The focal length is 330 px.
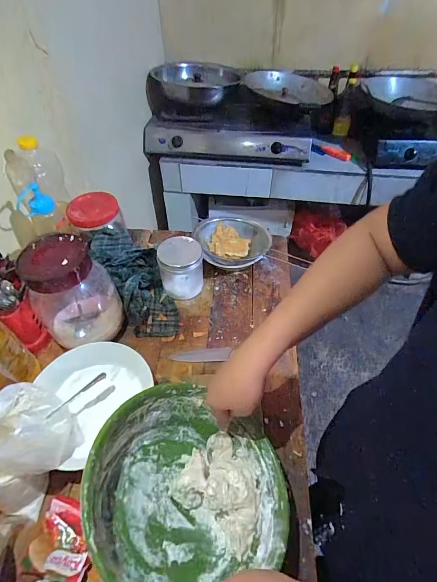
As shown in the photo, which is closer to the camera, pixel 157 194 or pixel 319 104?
pixel 319 104

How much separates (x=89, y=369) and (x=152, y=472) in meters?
0.217

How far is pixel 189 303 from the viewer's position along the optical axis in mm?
707

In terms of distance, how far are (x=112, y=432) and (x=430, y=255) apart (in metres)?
1.941

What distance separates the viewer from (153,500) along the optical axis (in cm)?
43.3

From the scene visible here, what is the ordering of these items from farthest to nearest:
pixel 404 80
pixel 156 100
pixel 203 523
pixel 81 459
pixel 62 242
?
1. pixel 404 80
2. pixel 156 100
3. pixel 62 242
4. pixel 81 459
5. pixel 203 523

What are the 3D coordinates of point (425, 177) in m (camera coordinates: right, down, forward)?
(0.974, -0.533, 1.478)

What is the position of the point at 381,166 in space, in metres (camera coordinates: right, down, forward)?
(0.731, -0.559, 1.412)

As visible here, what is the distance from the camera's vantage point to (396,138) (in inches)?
56.18

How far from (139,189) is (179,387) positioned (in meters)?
1.474

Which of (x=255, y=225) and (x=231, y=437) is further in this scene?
(x=255, y=225)

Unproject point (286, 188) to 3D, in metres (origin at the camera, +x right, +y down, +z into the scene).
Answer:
(0.313, -0.473, 1.474)

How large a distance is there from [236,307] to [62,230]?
39.2cm

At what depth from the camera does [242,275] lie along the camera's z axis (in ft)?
2.471

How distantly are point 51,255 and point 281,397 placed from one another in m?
0.441

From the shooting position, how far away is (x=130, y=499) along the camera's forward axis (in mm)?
422

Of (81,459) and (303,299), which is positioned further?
(81,459)

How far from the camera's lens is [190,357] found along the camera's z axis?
62.3cm

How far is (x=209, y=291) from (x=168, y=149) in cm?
96.8

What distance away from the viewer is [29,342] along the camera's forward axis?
2.079 ft

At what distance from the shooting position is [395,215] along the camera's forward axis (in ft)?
5.588

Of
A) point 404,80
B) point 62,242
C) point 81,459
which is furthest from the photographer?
point 404,80

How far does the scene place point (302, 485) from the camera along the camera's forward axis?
496mm
